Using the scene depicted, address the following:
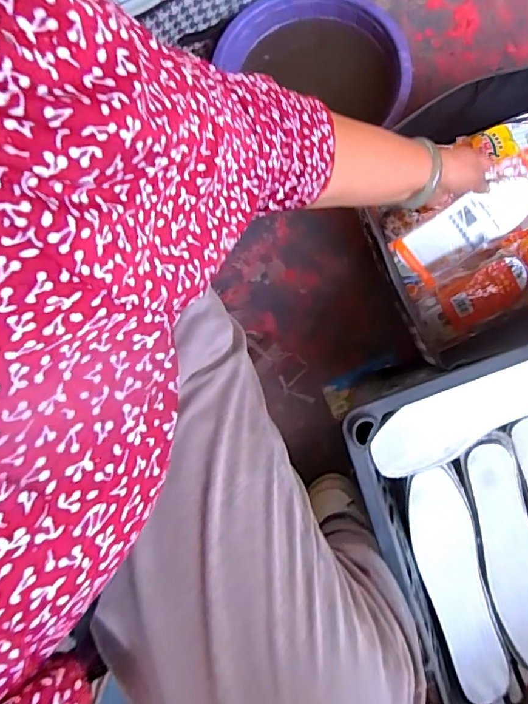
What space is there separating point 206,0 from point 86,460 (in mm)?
655

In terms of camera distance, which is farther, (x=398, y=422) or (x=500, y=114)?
(x=500, y=114)

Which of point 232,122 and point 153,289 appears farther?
point 232,122

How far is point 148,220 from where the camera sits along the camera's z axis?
9.17 inches

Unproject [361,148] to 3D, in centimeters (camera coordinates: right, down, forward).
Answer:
(8.6, -18.3, 39.5)

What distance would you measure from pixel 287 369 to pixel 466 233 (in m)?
0.346

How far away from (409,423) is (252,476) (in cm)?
22.5

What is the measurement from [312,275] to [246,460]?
447 mm

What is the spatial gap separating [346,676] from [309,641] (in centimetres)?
2.6

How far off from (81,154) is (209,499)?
0.236 meters

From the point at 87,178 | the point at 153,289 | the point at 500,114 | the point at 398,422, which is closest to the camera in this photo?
the point at 87,178

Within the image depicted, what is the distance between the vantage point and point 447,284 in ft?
2.259

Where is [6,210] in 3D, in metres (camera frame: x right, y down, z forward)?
(-0.076, -0.048, 0.167)

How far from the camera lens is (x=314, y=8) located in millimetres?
649

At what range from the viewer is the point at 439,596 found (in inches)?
22.73

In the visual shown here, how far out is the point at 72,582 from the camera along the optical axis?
0.270 m

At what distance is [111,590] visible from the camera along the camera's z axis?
384 mm

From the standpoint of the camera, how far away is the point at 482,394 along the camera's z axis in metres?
0.511

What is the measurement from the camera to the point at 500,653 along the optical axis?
56.3 centimetres

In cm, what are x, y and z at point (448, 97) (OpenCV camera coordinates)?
(23.4, -32.5, 52.8)

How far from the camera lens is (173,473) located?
361 millimetres

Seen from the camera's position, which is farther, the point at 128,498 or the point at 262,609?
the point at 262,609

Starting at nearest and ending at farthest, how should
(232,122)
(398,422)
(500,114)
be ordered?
(232,122) → (398,422) → (500,114)
